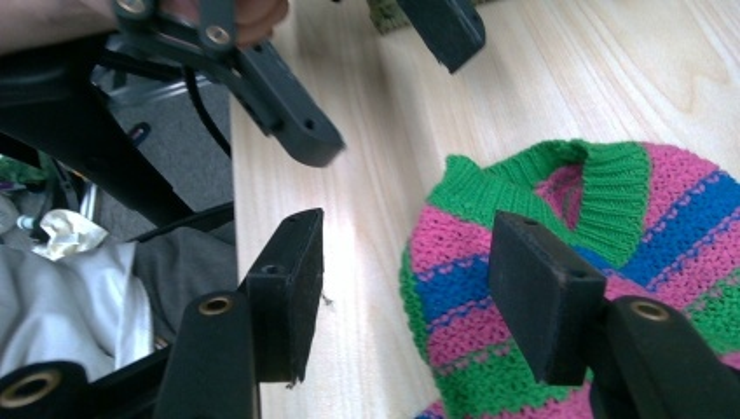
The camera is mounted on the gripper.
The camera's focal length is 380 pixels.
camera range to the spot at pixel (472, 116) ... 20.7 cm.
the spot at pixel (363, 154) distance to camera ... 21.3 cm.
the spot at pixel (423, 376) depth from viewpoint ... 16.4 cm.
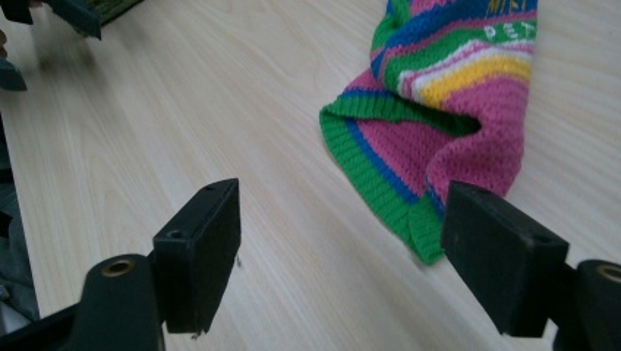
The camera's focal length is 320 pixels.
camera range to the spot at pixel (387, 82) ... 17.1 cm.
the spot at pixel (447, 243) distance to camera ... 9.6 cm.
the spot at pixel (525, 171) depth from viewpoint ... 16.6 cm.
